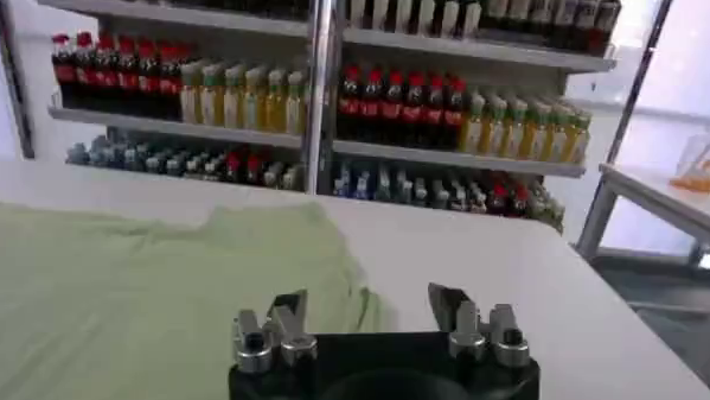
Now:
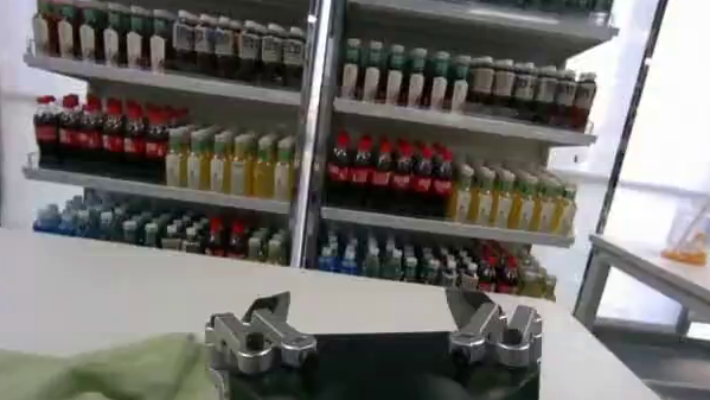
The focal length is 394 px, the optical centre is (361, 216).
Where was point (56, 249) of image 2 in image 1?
[89, 179]
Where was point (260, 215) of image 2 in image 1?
[274, 150]
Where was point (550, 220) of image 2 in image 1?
[562, 150]
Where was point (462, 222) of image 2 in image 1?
[473, 153]
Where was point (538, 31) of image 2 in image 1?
out of view
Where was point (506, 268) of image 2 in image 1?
[516, 199]
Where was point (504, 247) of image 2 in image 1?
[514, 178]
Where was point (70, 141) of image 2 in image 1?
[88, 80]
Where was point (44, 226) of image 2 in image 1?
[74, 161]
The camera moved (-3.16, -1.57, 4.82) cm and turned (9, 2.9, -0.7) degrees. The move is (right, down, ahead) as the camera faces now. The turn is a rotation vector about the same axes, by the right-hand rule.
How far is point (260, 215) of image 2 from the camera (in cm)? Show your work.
In image 1: (274, 150)
Lens distortion: small
Without the rotation = (274, 150) rotated by (-9, -2.9, 0.7) degrees = (255, 211)
Shift in x = 255 - 260 = -5 px, too small to triangulate
Depth by eye ≈ 154.5 cm
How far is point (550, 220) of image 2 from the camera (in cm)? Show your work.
In image 1: (562, 150)
Lens distortion: small
Without the rotation = (562, 150) rotated by (-9, -2.9, 0.7) degrees = (535, 216)
Shift in x = 535 - 550 = -15 px
Pixels from centre = 535 - 361 = 174 px
Depth = (focal length · move right - pixels from centre · move ahead) / shift = (394 · (-3.16) - 174 · 4.82) / (-15) = (-1245.04 - 838.68) / (-15) = -2083.72 / (-15) = 138.9 cm
